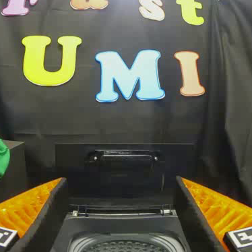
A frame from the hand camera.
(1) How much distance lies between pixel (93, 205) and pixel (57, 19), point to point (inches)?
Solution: 43.9 inches.
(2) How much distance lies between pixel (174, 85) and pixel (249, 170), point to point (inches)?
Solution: 26.0 inches.
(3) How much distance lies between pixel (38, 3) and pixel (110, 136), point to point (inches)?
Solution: 38.8 inches.
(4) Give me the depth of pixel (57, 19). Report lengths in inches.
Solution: 42.5 inches.
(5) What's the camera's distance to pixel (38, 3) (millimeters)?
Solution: 1043 millimeters.
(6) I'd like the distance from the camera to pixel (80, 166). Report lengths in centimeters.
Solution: 53.1 centimeters.
